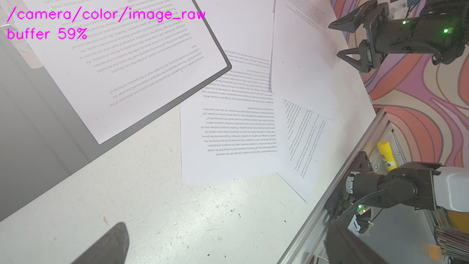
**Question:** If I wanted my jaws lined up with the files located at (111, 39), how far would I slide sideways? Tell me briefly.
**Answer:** Something like 13.7 cm left.

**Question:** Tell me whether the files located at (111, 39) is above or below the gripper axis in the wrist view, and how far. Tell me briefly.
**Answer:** 6.2 cm up.

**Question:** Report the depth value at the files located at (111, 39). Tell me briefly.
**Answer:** 24.5 cm.

